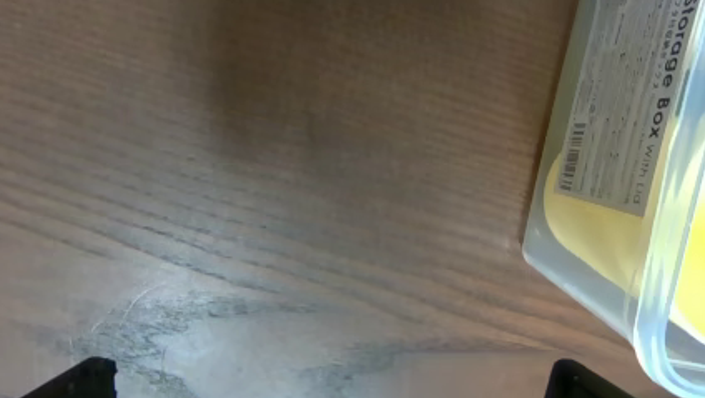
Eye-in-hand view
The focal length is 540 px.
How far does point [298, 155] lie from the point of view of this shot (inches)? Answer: 8.8 in
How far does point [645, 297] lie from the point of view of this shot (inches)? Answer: 5.9 in
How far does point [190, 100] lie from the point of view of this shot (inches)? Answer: 8.4 in
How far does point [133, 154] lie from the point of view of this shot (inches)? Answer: 8.4 in
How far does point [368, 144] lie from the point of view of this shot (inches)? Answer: 9.0 in
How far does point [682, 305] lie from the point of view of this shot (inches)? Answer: 6.4 in
